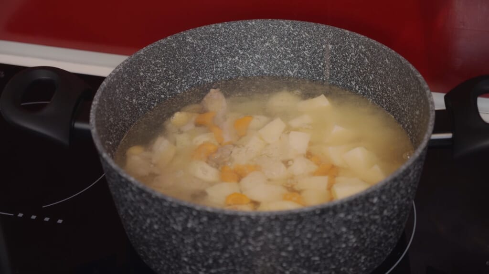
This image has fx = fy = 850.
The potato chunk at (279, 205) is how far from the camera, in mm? About 603 mm.
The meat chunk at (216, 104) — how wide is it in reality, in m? Probably around 0.02 m.
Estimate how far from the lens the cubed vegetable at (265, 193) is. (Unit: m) I'd estimate 0.62 m.
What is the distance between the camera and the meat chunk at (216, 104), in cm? The camera is 72 cm from the meat chunk at (216, 104).
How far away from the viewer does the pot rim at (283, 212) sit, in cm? The depth is 51 cm.
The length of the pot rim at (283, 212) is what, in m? I'd guess 0.22 m.
